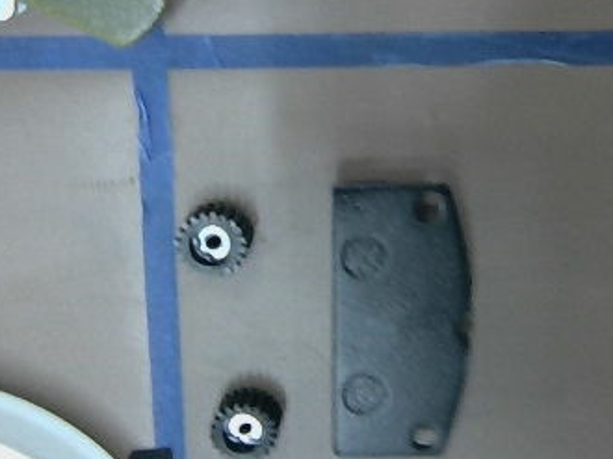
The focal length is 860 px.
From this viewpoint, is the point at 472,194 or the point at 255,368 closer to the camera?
the point at 472,194

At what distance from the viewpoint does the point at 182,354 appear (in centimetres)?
28.0

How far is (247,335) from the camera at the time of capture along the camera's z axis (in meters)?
0.276

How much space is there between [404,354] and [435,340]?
0.034 ft

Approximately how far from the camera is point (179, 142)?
0.843ft

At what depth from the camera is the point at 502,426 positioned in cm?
27.9

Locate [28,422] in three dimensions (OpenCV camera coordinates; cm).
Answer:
(-8.6, 6.0, 28.2)

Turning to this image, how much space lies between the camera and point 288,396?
28.2 cm

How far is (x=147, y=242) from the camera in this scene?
0.881 ft

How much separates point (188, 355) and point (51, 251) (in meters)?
0.053

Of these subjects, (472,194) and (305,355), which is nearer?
(472,194)

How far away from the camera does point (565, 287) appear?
261 millimetres

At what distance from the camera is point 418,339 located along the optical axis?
0.262 meters

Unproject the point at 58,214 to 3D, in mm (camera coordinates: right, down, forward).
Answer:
(-75, -5, 268)

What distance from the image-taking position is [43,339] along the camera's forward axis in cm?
28.3

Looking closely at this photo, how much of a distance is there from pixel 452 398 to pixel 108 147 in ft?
0.423

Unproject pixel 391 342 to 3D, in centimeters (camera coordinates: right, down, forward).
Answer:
(2.6, 3.4, 26.3)

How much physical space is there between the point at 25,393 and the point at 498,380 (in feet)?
0.498

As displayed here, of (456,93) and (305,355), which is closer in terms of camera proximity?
(456,93)

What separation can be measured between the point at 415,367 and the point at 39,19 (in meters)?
0.150

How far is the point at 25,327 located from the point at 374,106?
0.131m
